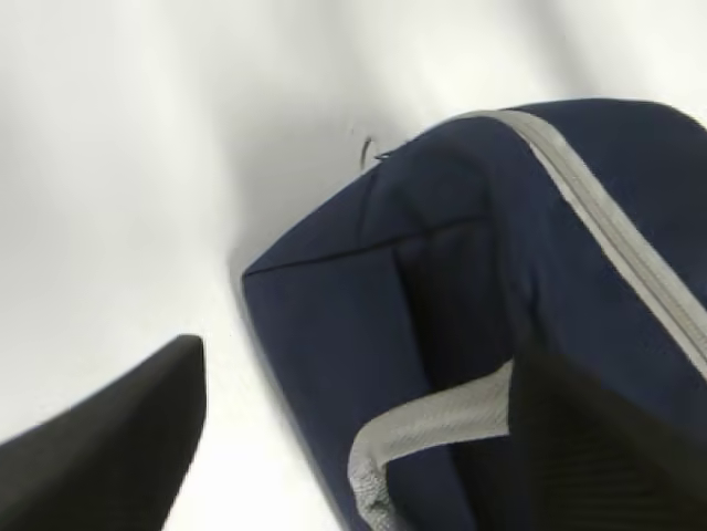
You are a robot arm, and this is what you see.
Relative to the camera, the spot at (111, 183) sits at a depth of 0.312 m.
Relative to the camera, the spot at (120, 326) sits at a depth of 0.297 m.
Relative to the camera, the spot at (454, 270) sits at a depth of 0.189 m.
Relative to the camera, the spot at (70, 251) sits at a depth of 0.300 m.
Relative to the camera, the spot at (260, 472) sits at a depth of 0.309 m.
